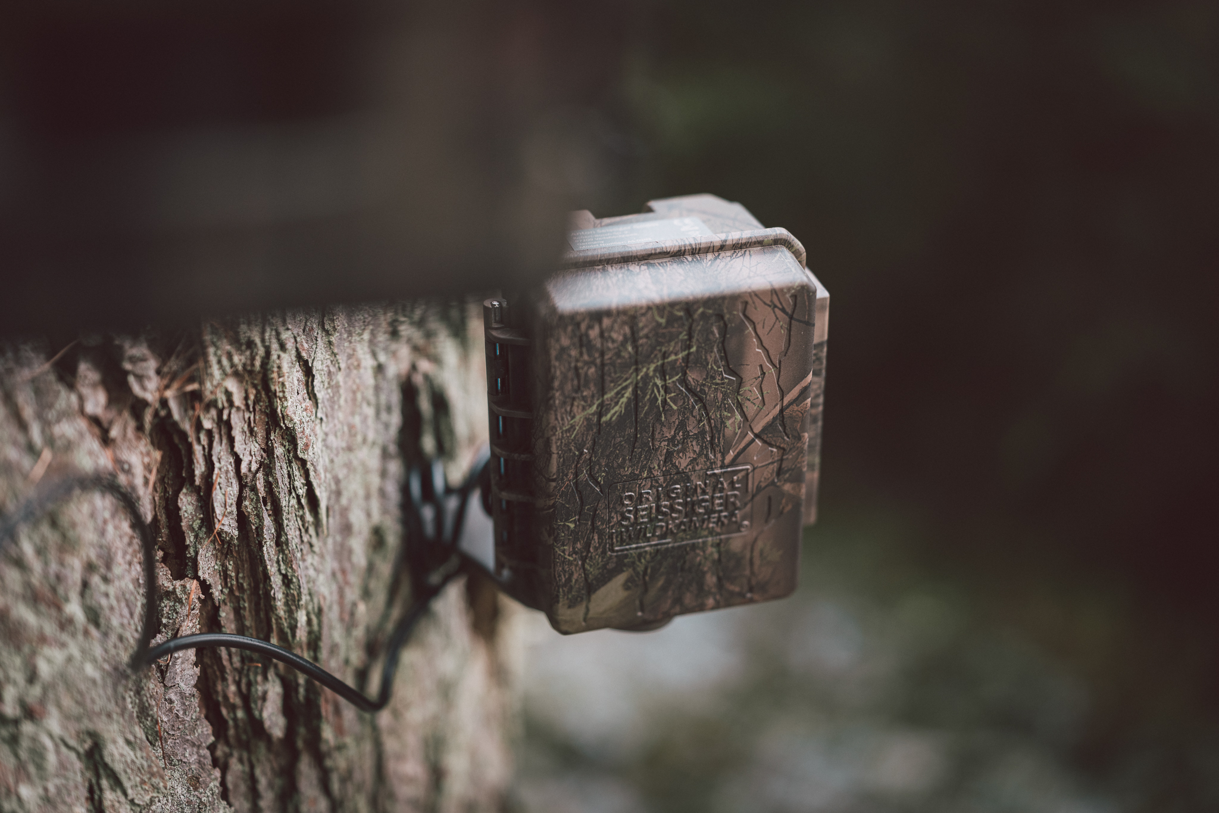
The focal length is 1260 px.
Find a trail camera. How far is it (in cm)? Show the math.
Pixel: (656, 418)
Endpoints: (597, 626), (718, 199)
Apparent size = sqrt((718 - 597)^2 + (626 - 199)^2) = 444 px
Actual size ≈ 14.5 cm
Distance = focal length * actual size / apparent size = 1260 * 14.5 / 444 = 41.1 cm
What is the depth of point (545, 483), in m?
0.406
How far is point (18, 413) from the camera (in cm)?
34.3
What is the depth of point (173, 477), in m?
0.400
